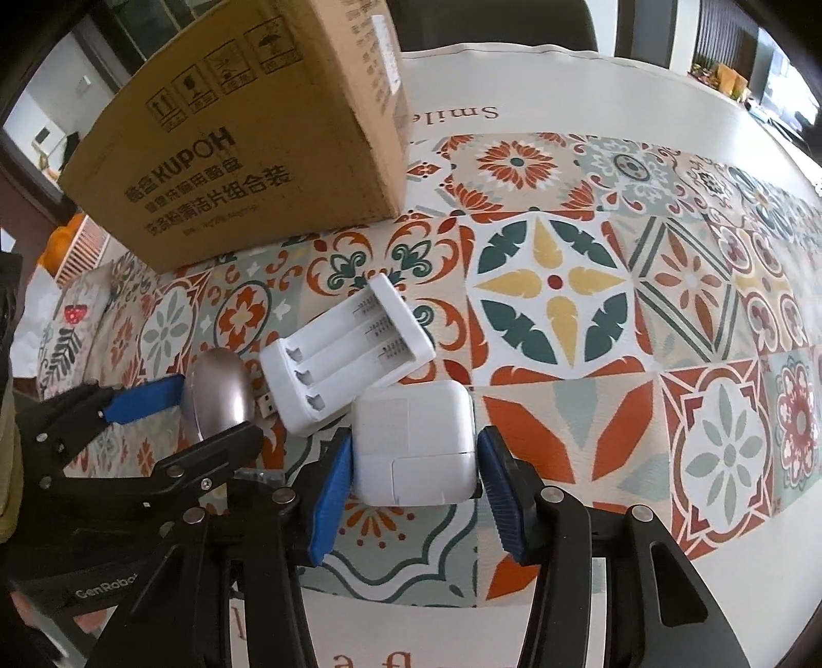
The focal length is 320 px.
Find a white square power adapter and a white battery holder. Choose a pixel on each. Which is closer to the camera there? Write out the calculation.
White square power adapter: pixel (412, 434), depth ≈ 10.4 cm
White battery holder: pixel (366, 341), depth ≈ 14.4 cm
Depths: 10.4 < 14.4
Closer: white square power adapter
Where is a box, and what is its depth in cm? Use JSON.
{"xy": [263, 126], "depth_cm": 10.1}
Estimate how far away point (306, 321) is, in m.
0.165
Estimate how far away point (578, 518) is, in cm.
6.4
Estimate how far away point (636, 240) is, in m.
0.142
